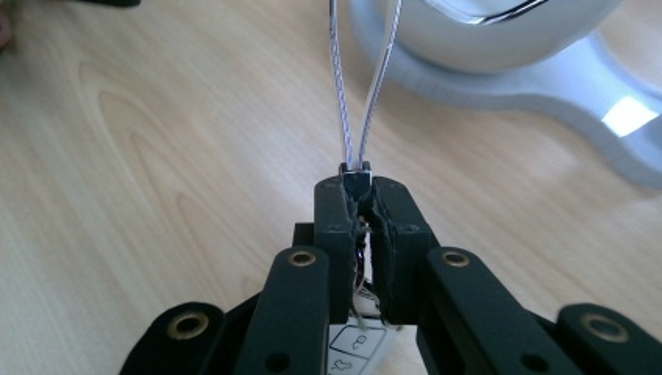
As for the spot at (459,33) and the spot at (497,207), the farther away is the spot at (497,207).
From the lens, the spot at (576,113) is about 20 cm away.
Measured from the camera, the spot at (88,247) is 17 cm away.
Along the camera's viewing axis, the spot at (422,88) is 21 cm out.
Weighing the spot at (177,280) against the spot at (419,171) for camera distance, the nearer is the spot at (177,280).
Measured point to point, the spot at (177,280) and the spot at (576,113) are 24 cm apart.
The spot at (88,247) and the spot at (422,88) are 20 cm apart.
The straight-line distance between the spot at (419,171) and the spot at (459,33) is 7 cm.
